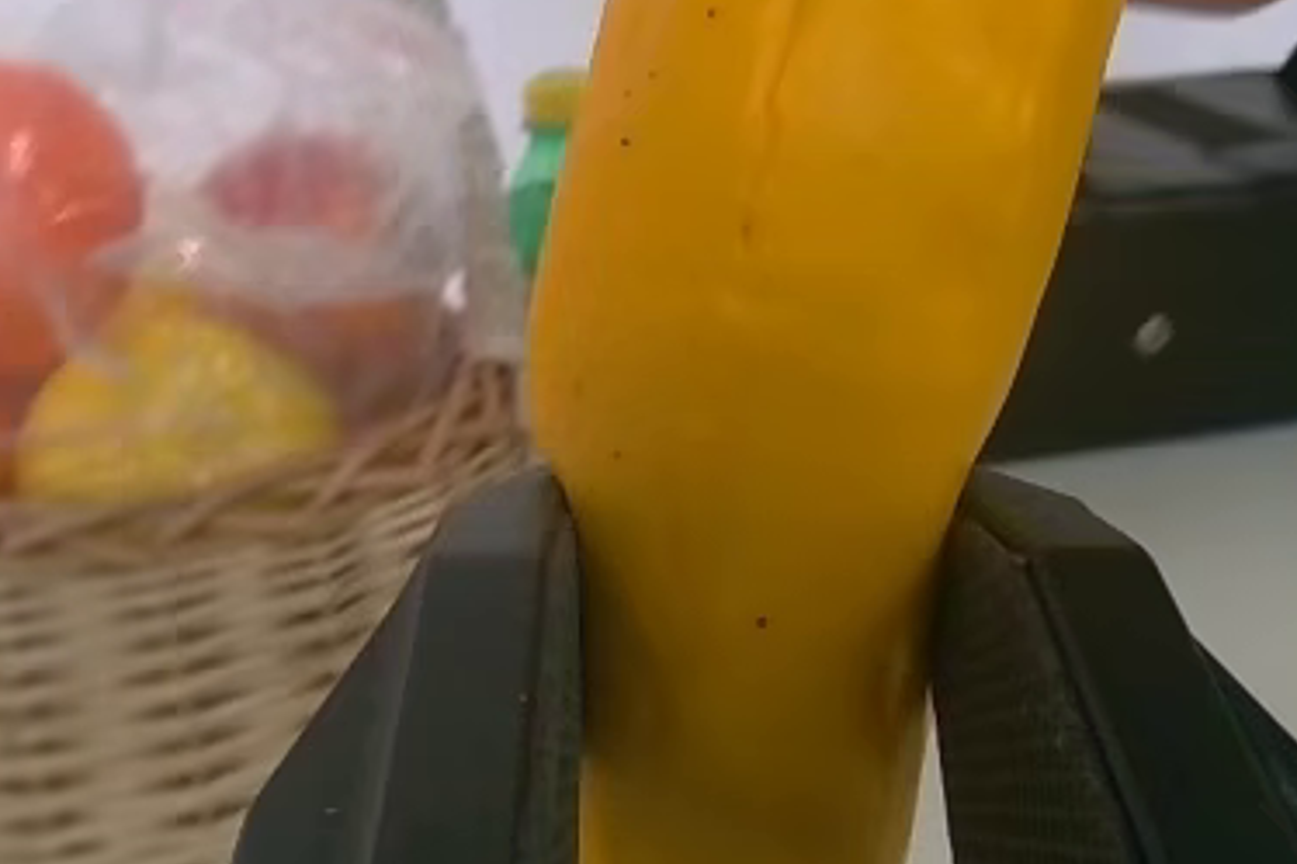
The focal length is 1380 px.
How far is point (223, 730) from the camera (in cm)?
31.0
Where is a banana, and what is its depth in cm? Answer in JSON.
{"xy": [847, 255], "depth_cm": 8.1}
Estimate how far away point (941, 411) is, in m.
0.082
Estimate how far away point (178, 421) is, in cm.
33.3
